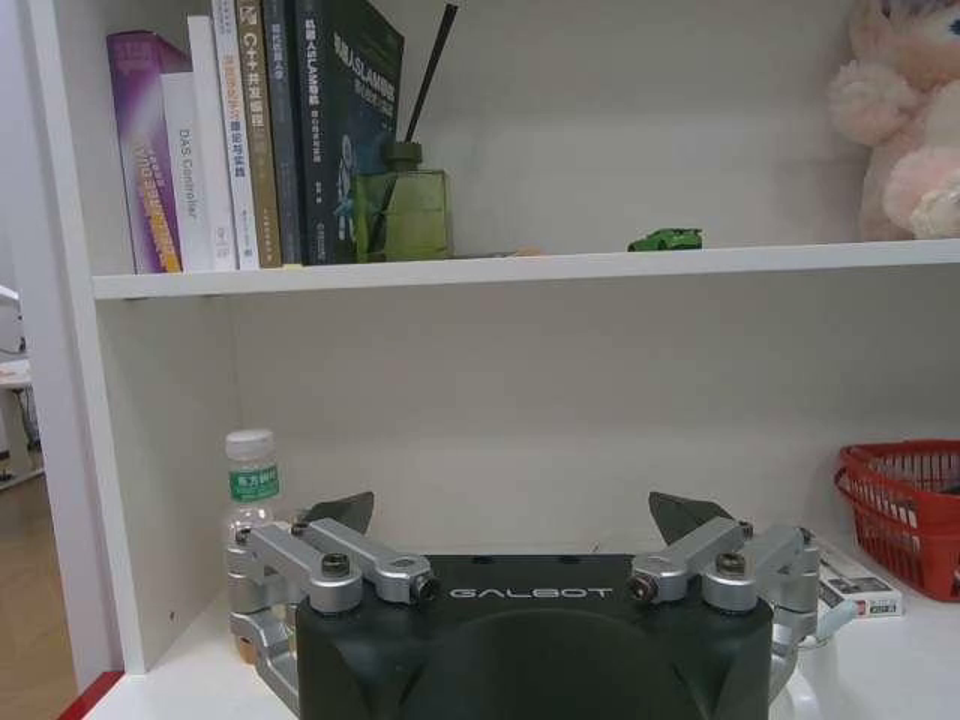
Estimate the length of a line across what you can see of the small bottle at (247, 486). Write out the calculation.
Actual size ≈ 4.0 cm
Edges: (230, 486), (278, 487)
Apparent size = √((278 − 230)² + (487 − 486)²) = 48 px
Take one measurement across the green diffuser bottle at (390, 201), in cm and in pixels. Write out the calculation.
Actual size ≈ 9.0 cm
Edges: (355, 203), (447, 200)
Apparent size = √((447 − 355)² + (203 − 200)²) = 92 px
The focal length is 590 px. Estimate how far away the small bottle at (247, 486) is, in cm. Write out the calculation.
Distance from the camera = focal length × actual size / apparent size = 590 × 4.0 / 48 = 49.2 cm
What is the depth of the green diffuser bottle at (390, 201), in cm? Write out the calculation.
Distance from the camera = focal length × actual size / apparent size = 590 × 9.0 / 92 = 57.7 cm
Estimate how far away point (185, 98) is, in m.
0.500
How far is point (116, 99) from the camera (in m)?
0.503
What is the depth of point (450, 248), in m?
0.591
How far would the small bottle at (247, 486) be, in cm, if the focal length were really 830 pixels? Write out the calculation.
Distance from the camera = focal length × actual size / apparent size = 830 × 4.0 / 48 = 69.2 cm
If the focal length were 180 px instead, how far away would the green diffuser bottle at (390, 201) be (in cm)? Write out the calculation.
Distance from the camera = focal length × actual size / apparent size = 180 × 9.0 / 92 = 17.6 cm
